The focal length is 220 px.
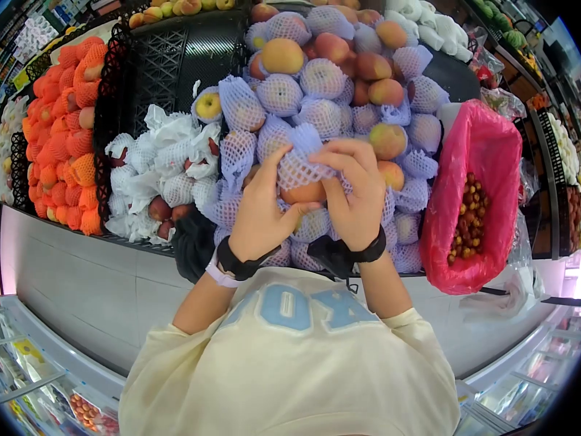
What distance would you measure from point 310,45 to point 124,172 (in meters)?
0.532

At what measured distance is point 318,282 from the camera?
0.344 metres

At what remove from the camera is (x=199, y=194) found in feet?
1.478

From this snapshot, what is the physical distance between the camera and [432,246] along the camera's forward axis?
0.397 meters

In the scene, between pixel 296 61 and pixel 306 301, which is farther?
pixel 296 61

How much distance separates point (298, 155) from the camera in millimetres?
244

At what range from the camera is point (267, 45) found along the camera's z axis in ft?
1.026

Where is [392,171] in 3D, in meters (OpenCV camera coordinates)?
(0.201, -0.088, 0.397)

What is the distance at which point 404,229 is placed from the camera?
17.41 inches

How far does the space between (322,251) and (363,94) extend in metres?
0.361

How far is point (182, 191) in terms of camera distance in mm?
465

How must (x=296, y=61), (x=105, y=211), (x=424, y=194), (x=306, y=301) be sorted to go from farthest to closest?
(x=105, y=211)
(x=424, y=194)
(x=296, y=61)
(x=306, y=301)

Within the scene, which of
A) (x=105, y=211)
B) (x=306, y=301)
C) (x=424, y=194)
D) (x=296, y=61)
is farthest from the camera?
(x=105, y=211)

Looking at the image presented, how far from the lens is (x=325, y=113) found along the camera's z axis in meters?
0.357

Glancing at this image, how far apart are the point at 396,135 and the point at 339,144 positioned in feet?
0.766

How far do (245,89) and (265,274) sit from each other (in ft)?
1.046

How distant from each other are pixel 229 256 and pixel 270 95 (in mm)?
280

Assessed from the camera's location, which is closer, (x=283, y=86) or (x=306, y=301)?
(x=306, y=301)

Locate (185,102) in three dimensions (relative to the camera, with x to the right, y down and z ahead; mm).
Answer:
(-263, -292, 462)

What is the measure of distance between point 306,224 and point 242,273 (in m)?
0.170

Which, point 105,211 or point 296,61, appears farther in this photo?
point 105,211

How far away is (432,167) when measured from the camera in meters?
0.365

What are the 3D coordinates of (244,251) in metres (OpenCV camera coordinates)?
(-0.054, 0.040, 0.260)
